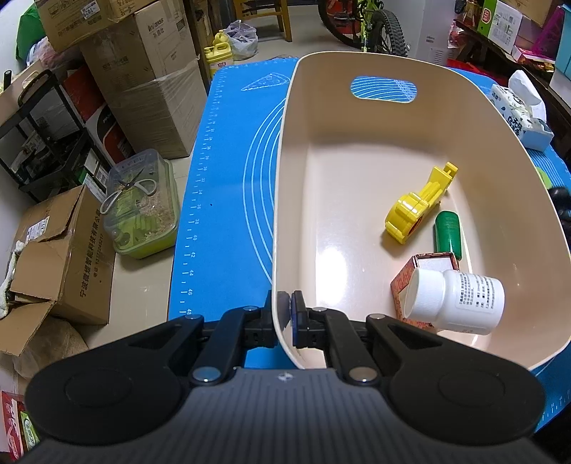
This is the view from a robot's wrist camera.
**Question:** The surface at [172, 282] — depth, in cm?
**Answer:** 24.2

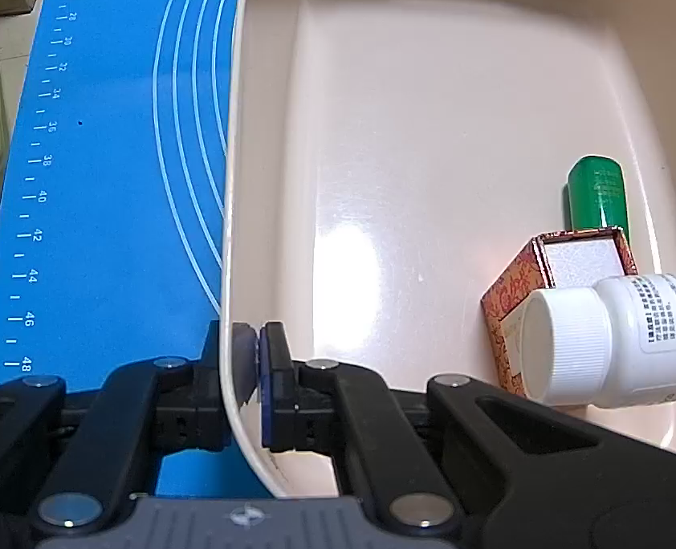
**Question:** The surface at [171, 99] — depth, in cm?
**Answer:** 27.3

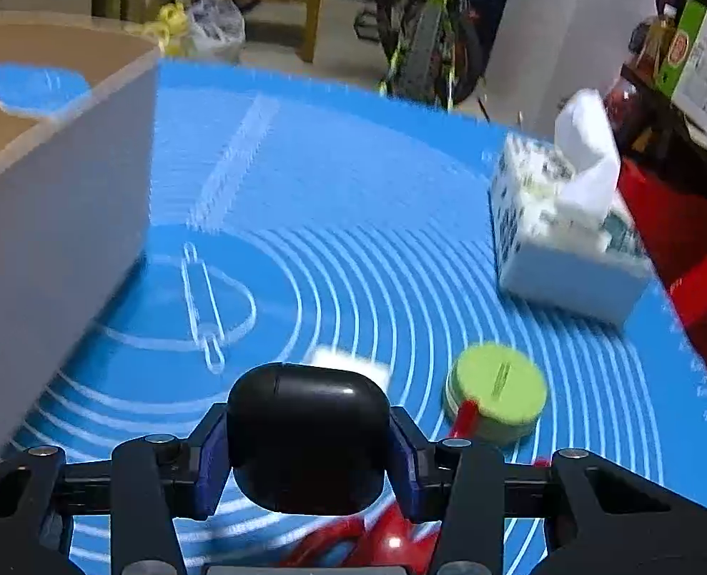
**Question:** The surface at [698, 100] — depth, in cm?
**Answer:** 80.6

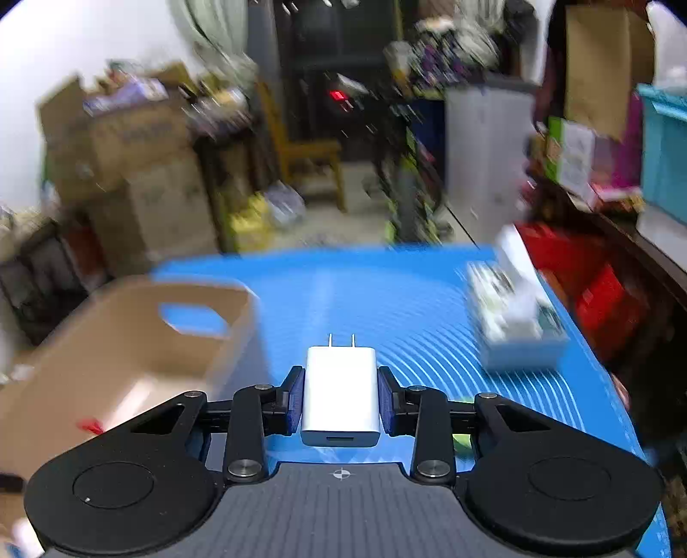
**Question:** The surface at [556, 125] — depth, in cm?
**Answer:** 74.1

